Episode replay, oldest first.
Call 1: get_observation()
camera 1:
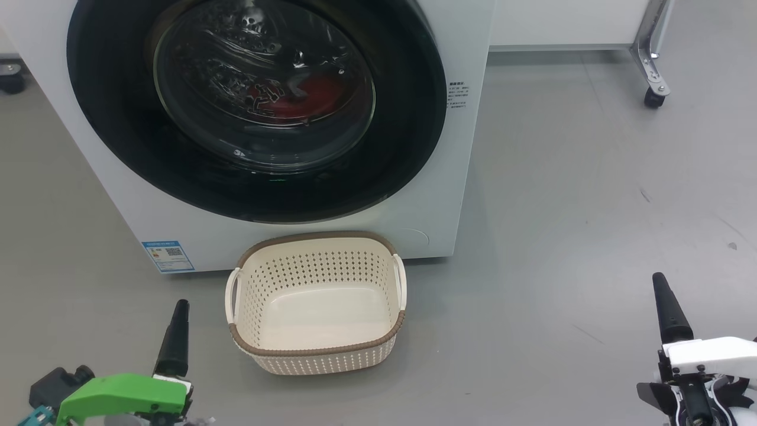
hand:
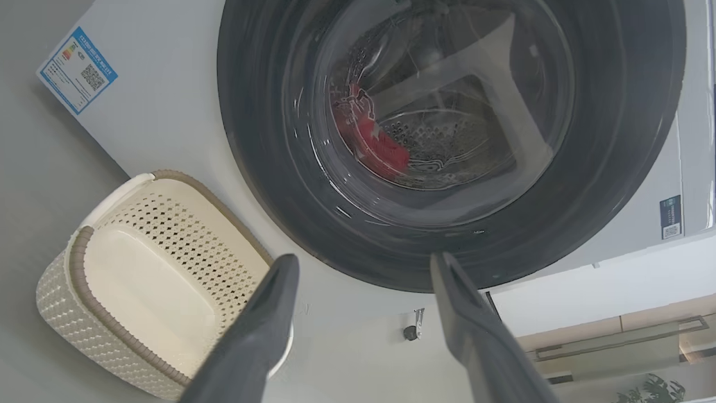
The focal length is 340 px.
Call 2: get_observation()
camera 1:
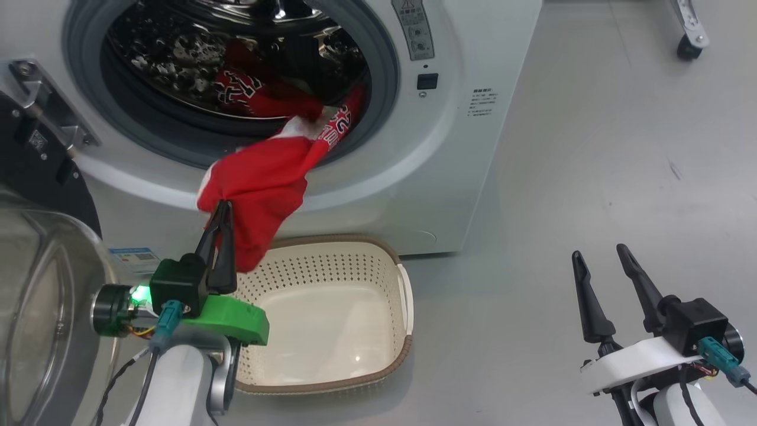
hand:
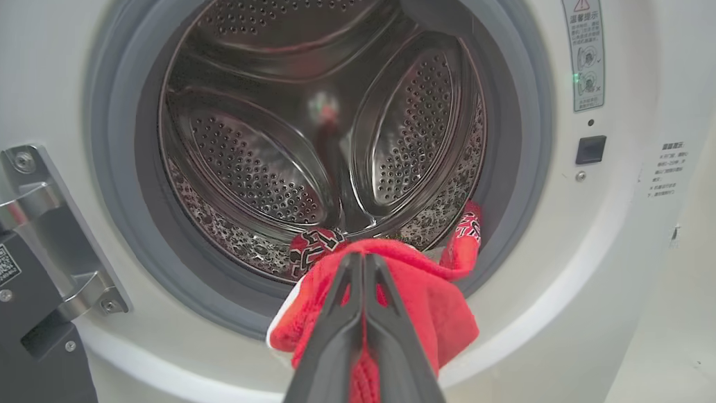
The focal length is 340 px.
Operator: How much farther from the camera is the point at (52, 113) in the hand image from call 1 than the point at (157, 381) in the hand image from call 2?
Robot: 0.154 m
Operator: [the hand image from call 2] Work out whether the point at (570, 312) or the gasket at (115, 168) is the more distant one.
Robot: the point at (570, 312)
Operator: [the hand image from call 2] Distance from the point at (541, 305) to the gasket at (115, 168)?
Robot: 0.358 m
